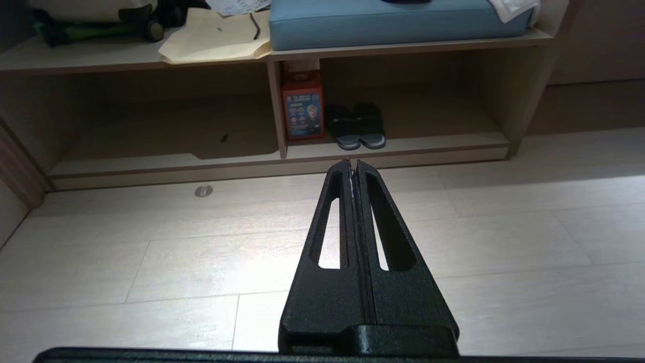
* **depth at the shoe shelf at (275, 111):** 99 cm
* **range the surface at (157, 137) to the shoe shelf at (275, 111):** 53 cm
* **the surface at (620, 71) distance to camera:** 155 cm
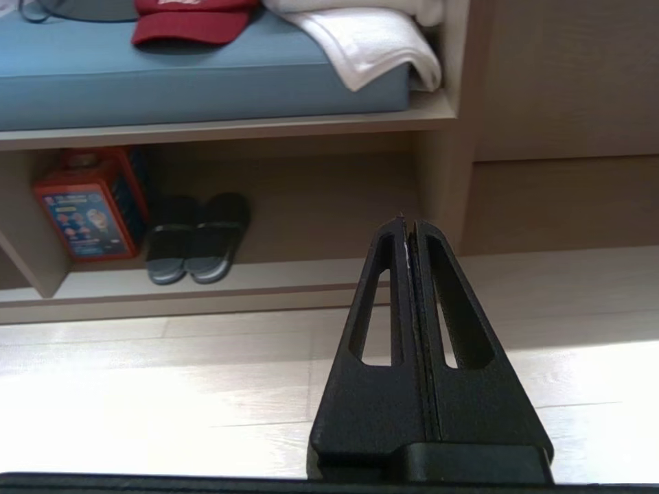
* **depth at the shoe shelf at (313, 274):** 94 cm
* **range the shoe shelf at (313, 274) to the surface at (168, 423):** 38 cm
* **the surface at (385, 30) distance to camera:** 65 cm
